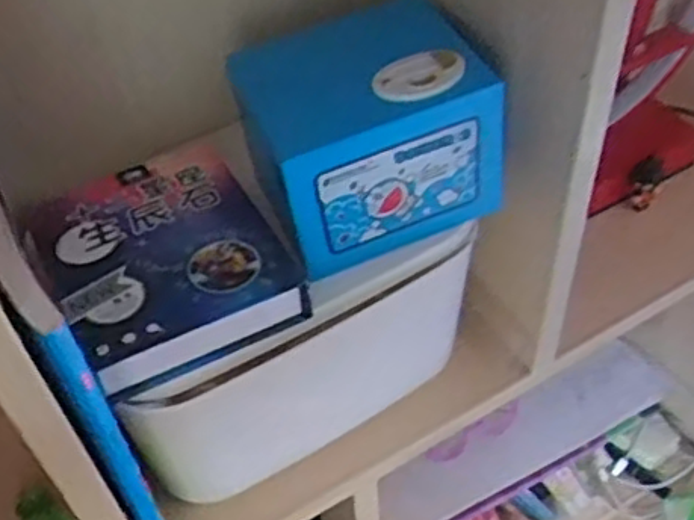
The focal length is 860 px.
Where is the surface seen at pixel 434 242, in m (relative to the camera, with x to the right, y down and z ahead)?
(0.050, -0.010, 0.490)

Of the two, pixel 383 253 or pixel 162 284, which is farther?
pixel 383 253

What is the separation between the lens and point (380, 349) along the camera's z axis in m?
0.530

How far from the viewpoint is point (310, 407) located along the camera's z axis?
526 millimetres

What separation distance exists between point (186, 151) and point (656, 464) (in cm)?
76.6

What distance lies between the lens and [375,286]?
0.483 metres

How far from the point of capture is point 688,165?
2.299 feet

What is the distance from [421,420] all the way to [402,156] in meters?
0.222

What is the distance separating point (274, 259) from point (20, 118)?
6.82 inches

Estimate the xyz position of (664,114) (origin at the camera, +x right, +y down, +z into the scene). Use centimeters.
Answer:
(28.4, -13.0, 77.1)

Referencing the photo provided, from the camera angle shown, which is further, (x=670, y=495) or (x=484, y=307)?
(x=670, y=495)

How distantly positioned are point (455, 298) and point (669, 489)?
63.2 centimetres

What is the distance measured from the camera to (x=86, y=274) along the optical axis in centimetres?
44.8

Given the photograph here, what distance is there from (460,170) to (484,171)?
1.7 centimetres

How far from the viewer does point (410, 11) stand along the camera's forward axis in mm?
479

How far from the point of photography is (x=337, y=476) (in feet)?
1.860

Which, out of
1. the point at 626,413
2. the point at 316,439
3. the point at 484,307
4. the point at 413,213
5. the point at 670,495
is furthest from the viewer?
the point at 670,495

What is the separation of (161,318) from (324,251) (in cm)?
9.5

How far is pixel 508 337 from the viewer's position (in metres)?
0.633

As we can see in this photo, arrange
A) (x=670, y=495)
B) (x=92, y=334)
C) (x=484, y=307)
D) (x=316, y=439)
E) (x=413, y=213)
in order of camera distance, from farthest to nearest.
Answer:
(x=670, y=495), (x=484, y=307), (x=316, y=439), (x=413, y=213), (x=92, y=334)

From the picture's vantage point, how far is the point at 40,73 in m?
0.481

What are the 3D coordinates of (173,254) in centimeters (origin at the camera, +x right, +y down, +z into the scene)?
(-9.2, -0.3, 45.5)
